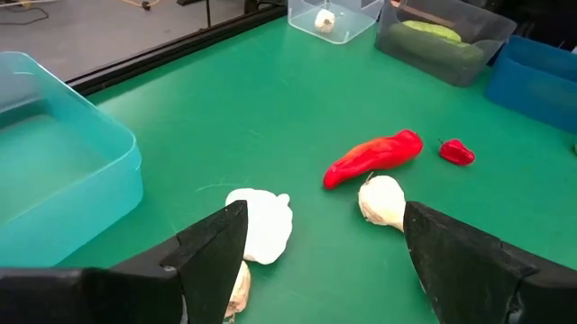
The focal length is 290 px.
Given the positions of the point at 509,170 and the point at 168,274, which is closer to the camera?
the point at 168,274

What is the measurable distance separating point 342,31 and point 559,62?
0.36 metres

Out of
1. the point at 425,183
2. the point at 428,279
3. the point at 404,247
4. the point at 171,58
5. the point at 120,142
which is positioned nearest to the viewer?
the point at 428,279

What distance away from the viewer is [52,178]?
25.8cm

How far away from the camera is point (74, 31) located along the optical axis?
195.5cm

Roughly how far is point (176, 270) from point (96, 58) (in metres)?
2.20

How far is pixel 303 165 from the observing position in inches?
12.30

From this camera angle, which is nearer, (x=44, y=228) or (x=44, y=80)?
(x=44, y=228)

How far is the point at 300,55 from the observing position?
0.47 metres

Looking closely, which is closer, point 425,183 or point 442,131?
point 425,183

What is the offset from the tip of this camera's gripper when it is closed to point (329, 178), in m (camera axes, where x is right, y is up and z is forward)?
(0.028, 0.006, 0.178)

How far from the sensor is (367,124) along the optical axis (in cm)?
37.5

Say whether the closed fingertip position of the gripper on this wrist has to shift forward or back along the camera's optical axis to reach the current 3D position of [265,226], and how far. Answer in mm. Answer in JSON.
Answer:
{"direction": "forward", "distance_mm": 108}

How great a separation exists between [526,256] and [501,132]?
0.43 metres

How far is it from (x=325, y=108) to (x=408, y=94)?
148 mm

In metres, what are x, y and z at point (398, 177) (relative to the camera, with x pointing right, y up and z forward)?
(0.118, -0.014, 0.320)

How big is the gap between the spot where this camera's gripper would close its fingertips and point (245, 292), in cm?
12.0

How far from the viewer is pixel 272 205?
0.22 meters

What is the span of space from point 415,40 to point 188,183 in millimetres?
431

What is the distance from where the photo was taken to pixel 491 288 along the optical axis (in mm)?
60

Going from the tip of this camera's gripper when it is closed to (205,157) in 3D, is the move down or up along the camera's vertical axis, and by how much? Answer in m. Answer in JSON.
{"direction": "up", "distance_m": 0.026}

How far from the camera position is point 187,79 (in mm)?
386

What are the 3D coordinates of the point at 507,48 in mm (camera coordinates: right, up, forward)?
(359, 195, 481)

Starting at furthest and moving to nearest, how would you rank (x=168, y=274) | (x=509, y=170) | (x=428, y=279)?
1. (x=509, y=170)
2. (x=428, y=279)
3. (x=168, y=274)

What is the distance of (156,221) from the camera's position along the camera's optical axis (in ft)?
0.81

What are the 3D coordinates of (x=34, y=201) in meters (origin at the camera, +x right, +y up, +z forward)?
(-0.215, -0.030, 0.242)

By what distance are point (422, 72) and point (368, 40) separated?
12.1cm
